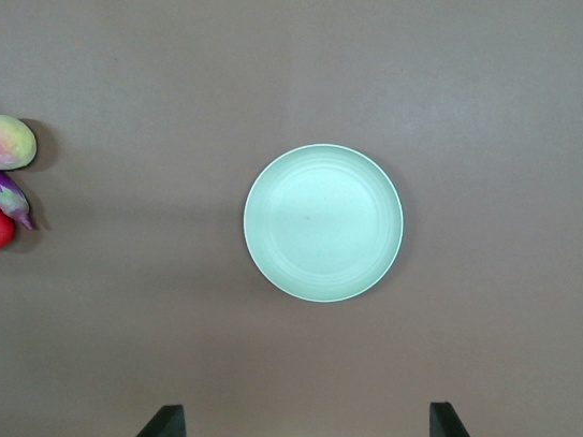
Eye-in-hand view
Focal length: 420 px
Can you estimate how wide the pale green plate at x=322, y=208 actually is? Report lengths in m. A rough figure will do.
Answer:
0.22 m
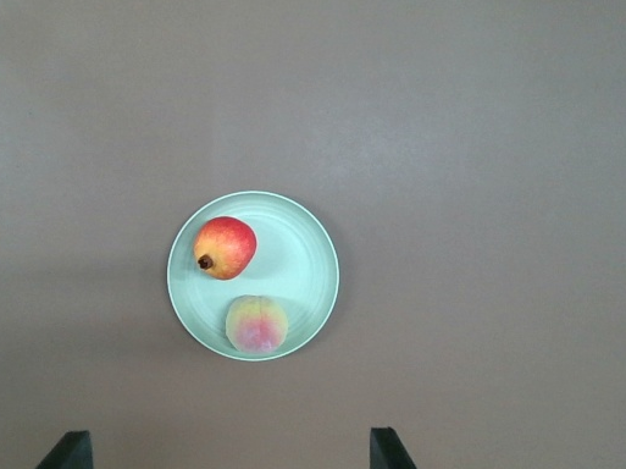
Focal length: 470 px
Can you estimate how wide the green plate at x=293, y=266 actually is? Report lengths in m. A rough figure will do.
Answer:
0.22 m
